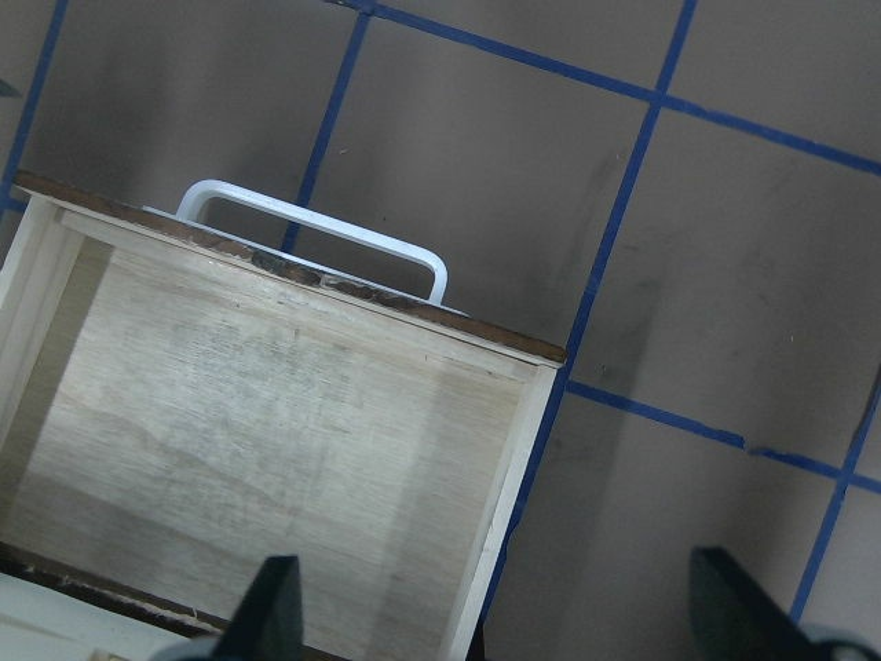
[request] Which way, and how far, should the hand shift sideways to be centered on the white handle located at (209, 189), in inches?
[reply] Left: 6.1 inches.
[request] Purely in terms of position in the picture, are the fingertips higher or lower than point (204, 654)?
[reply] Higher.
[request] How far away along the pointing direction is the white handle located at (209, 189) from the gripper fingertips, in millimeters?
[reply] 238 millimeters.
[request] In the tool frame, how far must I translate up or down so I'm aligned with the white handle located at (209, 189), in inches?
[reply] Up: 4.8 inches.
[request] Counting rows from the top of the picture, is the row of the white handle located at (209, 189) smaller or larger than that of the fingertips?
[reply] Smaller.
